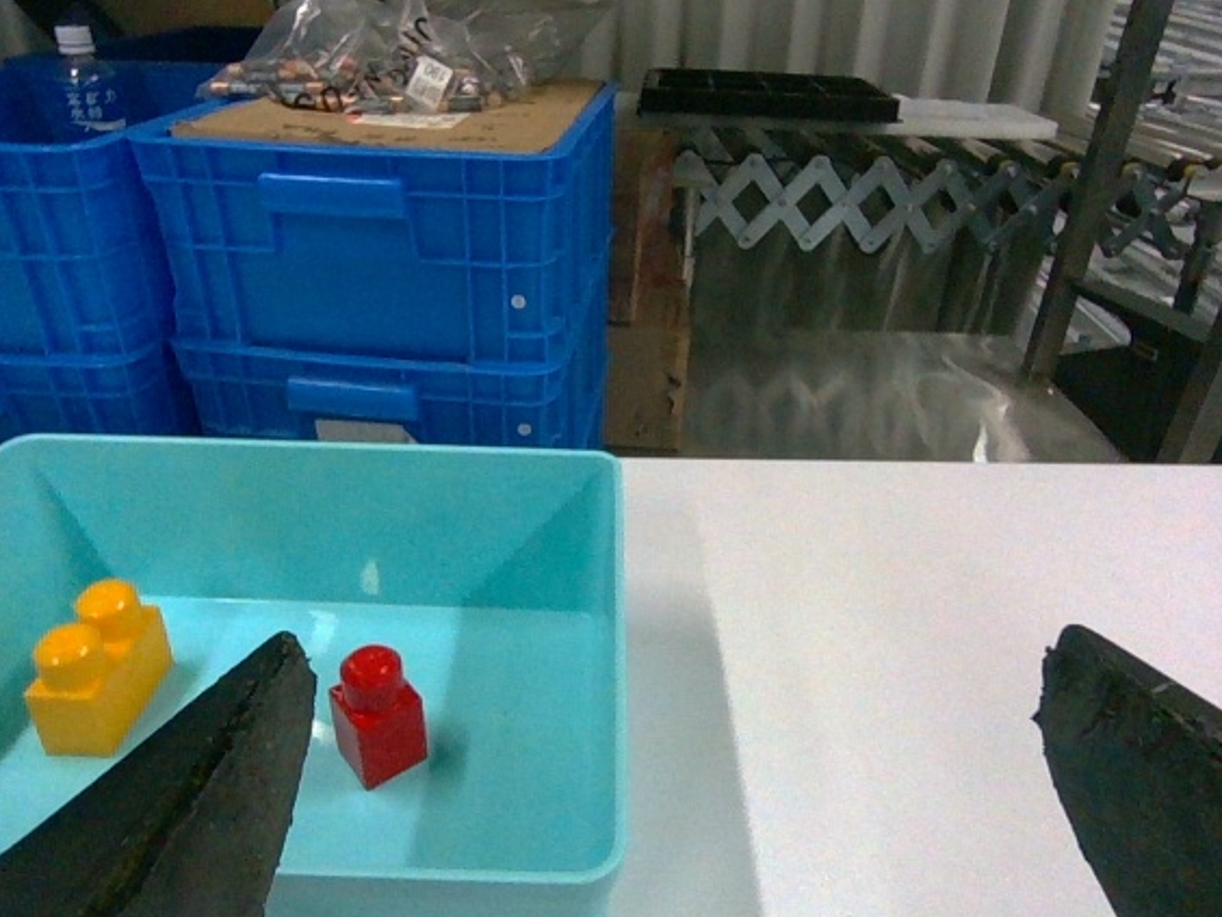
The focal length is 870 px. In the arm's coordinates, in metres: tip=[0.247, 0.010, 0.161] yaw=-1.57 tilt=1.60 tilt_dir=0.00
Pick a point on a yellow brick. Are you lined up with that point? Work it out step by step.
Yellow brick: pixel (100, 664)
Going straight down, the gripper lands: below the image
Error right in the image ≈ -0.218 m
Error up in the image ≈ 0.204 m
Image right, in the arm's axes = (cos(yaw), sin(yaw)) = (cos(-1.57), sin(-1.57)) = (0.001, -1.000)
Image up, in the arm's axes = (-sin(yaw), cos(yaw)) = (1.000, 0.001)
Move = error right · image right + error up · image up = -0.218 · (0.001, -1.000) + 0.204 · (1.000, 0.001) = (0.204, 0.218) m
Target = tip + move = (0.247, 0.010) + (0.204, 0.218) = (0.451, 0.228) m
Length of the move = √(0.204² + 0.218²) = 0.299 m
Lined up (within 0.02 m)? 0.299 ≥ 0.02, so no
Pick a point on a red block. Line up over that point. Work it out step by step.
Red block: pixel (375, 716)
Going straight down, the gripper lands: below the image
Error right in the image ≈ -0.094 m
Error up in the image ≈ 0.186 m
Image right, in the arm's axes = (cos(yaw), sin(yaw)) = (cos(-1.57), sin(-1.57)) = (0.001, -1.000)
Image up, in the arm's axes = (-sin(yaw), cos(yaw)) = (1.000, 0.001)
Move = error right · image right + error up · image up = -0.094 · (0.001, -1.000) + 0.186 · (1.000, 0.001) = (0.186, 0.094) m
Target = tip + move = (0.247, 0.010) + (0.186, 0.094) = (0.433, 0.104) m
Length of the move = √(0.186² + 0.094²) = 0.208 m
Lined up before moving (within 0.02 m)? 0.208 ≥ 0.02, so no
